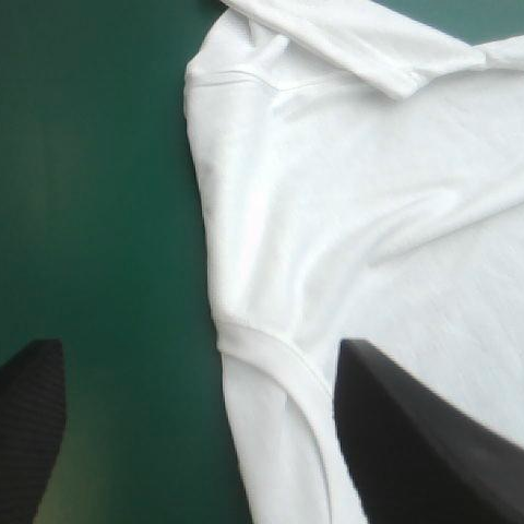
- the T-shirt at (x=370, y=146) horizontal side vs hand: right
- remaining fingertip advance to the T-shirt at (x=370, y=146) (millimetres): 254
